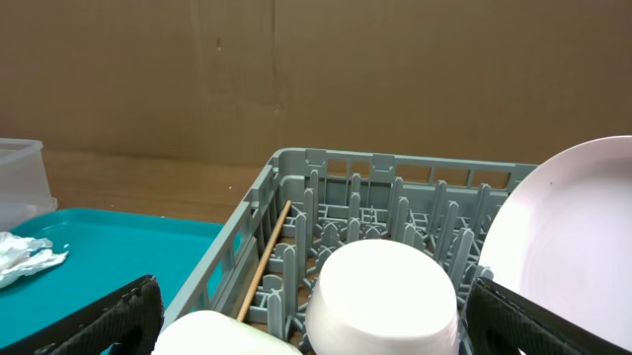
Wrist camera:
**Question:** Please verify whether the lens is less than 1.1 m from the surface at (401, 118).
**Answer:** yes

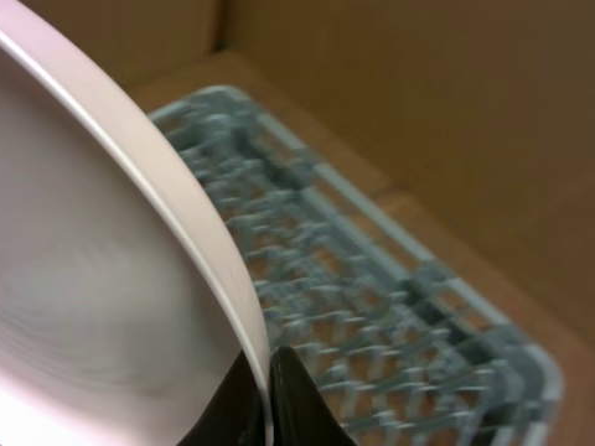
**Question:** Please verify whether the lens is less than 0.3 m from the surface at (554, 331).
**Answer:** no

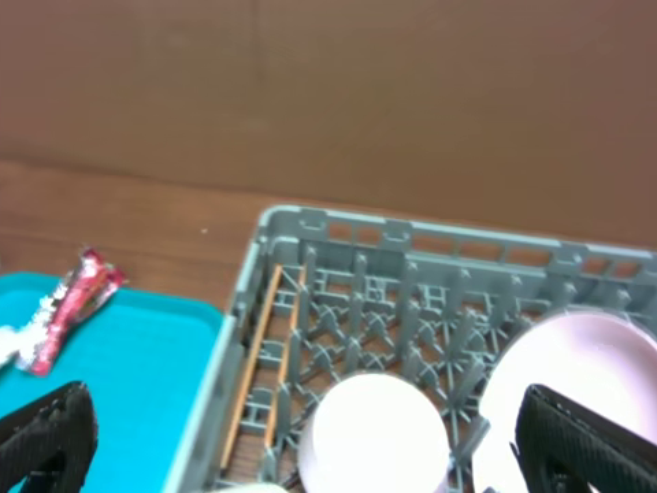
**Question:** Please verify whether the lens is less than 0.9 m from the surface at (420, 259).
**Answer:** yes

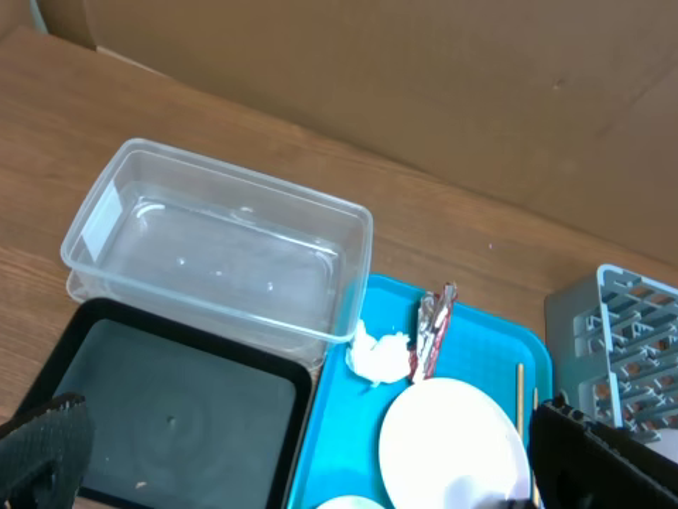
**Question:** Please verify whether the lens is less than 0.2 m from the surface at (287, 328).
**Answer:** no

